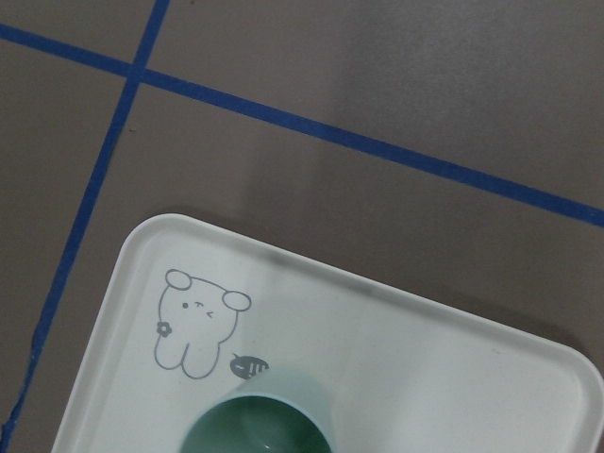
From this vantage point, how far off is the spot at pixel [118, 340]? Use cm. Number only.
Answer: 30.2
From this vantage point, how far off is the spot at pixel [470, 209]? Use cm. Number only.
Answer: 28.7
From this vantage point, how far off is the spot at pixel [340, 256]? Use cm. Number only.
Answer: 29.3
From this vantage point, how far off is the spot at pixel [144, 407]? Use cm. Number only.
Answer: 30.0
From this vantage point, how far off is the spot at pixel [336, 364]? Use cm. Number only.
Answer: 29.0
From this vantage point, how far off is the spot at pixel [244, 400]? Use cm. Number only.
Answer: 29.0
